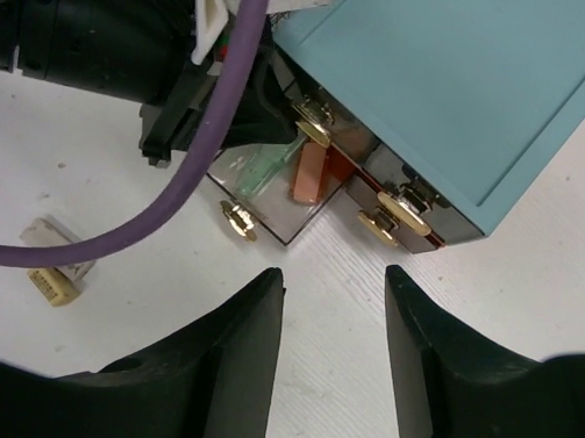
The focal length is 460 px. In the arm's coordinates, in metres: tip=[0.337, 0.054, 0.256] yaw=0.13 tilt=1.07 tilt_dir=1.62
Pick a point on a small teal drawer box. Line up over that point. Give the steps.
Small teal drawer box: pixel (470, 47)
Going straight down, the gripper lands at: (302, 294)
Gap right in the picture ≈ 0.090 m
Gap up in the picture ≈ 0.139 m
Picture right, in the arm's axes = (cos(yaw), sin(yaw)) = (cos(0.13), sin(0.13)) = (0.992, 0.130)
Picture up, in the arm's axes = (-sin(yaw), cos(yaw)) = (-0.130, 0.992)
Move = gap right × picture right + gap up × picture up = 0.090 × (0.992, 0.130) + 0.139 × (-0.130, 0.992) = (0.071, 0.150) m
Goal = tip + move = (0.337, 0.054) + (0.071, 0.150) = (0.408, 0.204) m
Distance to move = √(0.071² + 0.150²) = 0.166 m
Lined up to begin with (within 0.02 m)? 0.166 ≥ 0.02, so no
